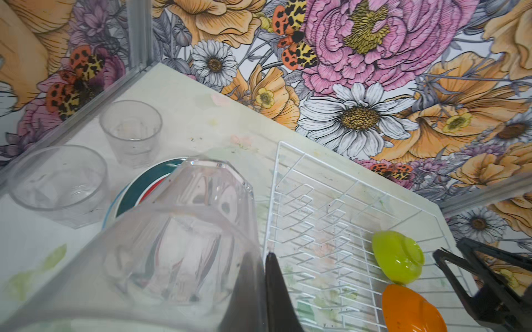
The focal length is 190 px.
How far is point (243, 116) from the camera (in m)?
0.549
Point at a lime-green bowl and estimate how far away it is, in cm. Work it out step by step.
Pixel: (397, 257)
Endpoints: (379, 266), (417, 243)
Size in the image = √((417 − 379)² + (266 − 243)²) = 44 px
Real size ≈ 9.8 cm
Depth = focal length × real size ÷ size in the image = 190 × 9.8 ÷ 44 = 42.3 cm
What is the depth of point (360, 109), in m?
0.546
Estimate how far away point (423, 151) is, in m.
0.608
